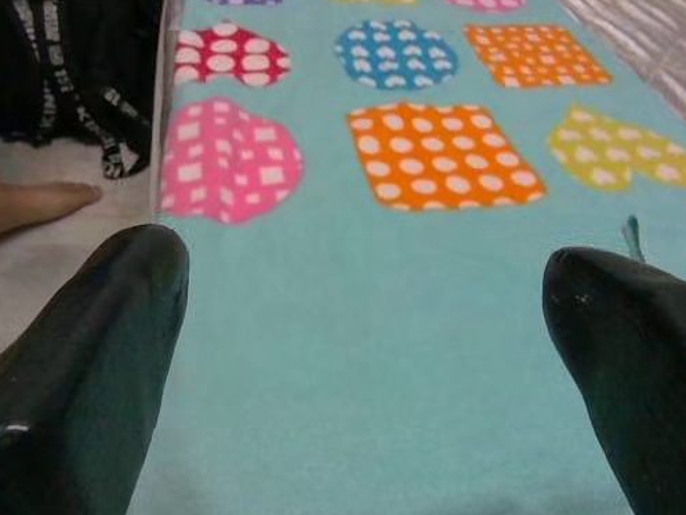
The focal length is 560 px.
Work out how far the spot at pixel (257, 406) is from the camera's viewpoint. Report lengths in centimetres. ~30.2 cm.
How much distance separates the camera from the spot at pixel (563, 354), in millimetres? ~100 mm.
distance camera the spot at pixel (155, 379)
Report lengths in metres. ~0.086 m.
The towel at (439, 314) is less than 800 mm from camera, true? Yes.
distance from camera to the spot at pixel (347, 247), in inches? ~15.3 in.
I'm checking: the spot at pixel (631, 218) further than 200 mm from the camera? Yes.
